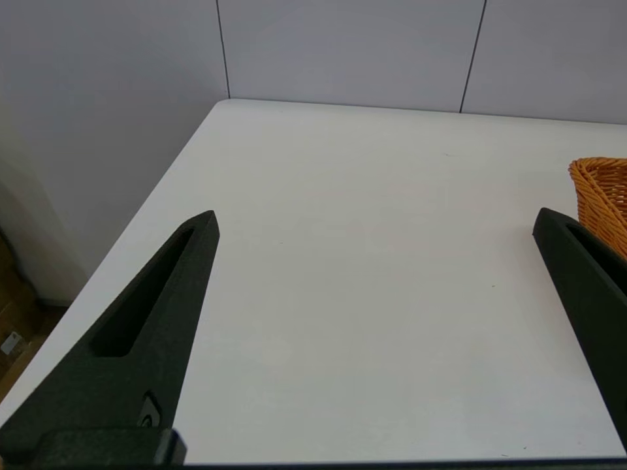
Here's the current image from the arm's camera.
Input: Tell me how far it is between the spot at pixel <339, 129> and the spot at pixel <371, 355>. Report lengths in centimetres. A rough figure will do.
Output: ~39 cm
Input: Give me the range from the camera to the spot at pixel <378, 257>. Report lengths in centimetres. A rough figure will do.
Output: ~43 cm
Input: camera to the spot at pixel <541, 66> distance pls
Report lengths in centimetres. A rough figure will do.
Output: ~63 cm
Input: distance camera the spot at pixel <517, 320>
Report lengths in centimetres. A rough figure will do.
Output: ~36 cm
